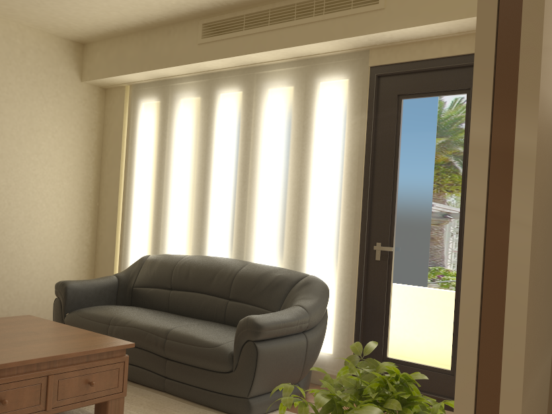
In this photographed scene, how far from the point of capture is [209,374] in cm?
385

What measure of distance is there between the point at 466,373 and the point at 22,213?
5.60 meters

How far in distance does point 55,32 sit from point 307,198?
3182 mm

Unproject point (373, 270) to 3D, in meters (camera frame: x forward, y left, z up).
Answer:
(4.34, -0.72, -0.47)

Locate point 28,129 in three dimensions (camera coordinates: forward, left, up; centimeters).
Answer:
(583, 243, 76)

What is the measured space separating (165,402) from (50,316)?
2668mm

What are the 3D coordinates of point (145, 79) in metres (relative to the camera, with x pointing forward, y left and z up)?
(5.96, 1.31, 1.28)

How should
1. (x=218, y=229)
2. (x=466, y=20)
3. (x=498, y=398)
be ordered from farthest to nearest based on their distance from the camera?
1. (x=218, y=229)
2. (x=466, y=20)
3. (x=498, y=398)

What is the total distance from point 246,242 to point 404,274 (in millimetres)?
1480

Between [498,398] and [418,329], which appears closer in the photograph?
[498,398]

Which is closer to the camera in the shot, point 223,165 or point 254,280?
point 254,280

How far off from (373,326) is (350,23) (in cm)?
221

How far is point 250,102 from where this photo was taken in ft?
16.9

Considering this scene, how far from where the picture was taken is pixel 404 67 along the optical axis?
4254 mm

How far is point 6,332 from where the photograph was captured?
3.59 metres

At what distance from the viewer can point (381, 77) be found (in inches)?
173

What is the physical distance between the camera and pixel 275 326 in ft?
12.2

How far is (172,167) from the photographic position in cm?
573

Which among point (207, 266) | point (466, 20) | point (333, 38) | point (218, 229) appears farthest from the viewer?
point (218, 229)

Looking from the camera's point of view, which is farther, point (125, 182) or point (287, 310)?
point (125, 182)

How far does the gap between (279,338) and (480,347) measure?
295 centimetres

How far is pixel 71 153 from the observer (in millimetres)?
6210

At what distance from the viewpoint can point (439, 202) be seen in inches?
161
